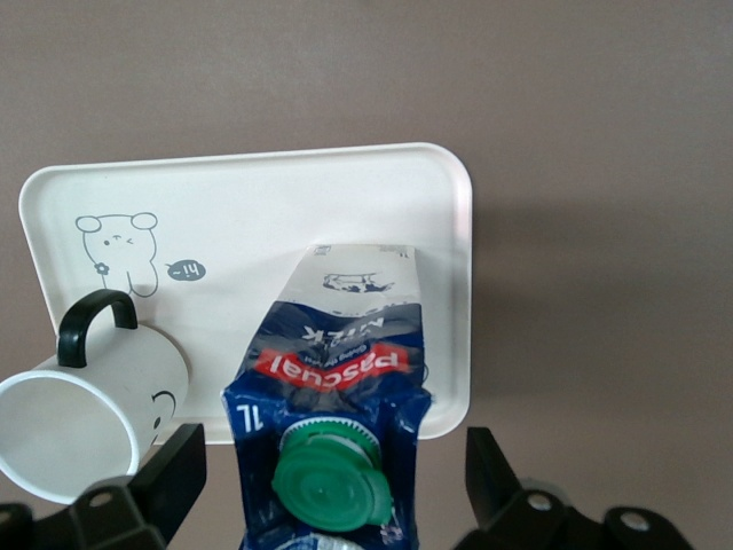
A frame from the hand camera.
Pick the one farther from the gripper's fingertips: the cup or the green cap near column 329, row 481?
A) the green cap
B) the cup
B
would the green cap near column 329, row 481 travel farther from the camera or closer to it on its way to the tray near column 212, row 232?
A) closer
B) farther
B
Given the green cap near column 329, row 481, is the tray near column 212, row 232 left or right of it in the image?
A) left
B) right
A
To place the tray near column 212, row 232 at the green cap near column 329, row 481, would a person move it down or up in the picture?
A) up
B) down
B
